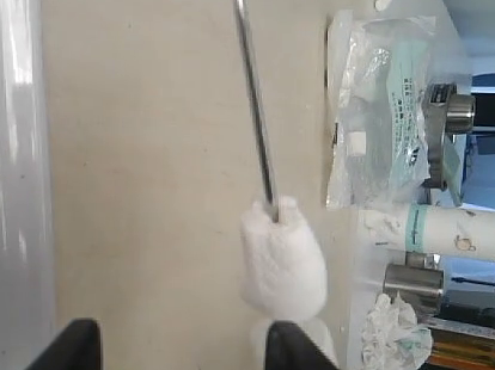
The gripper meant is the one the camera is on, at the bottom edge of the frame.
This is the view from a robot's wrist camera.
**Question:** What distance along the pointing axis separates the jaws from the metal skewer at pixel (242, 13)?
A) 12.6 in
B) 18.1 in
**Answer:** A) 12.6 in

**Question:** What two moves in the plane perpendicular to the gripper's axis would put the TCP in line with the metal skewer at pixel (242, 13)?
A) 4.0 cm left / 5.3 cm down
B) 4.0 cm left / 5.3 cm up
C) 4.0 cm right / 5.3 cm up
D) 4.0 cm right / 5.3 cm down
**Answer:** C) 4.0 cm right / 5.3 cm up

